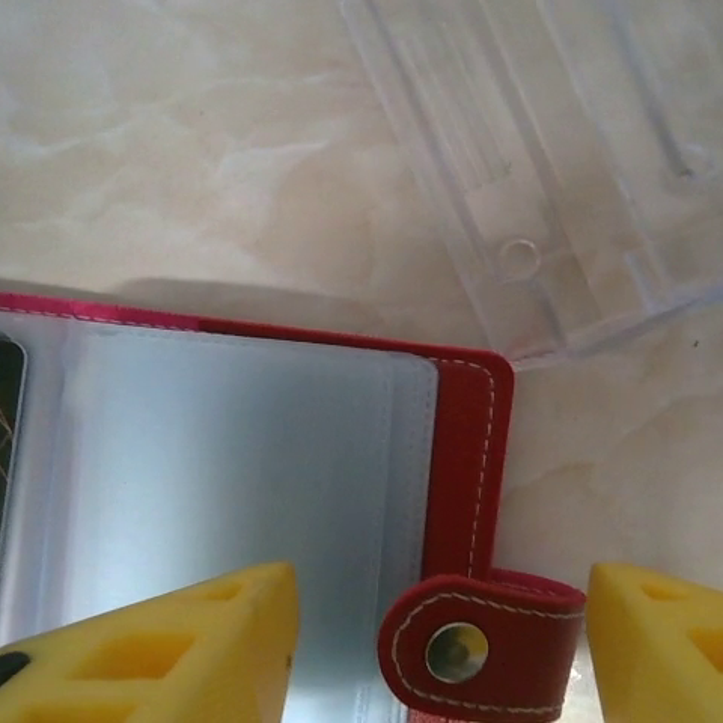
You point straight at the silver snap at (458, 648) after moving 0.2 centimetres right and 0.5 centimetres down.
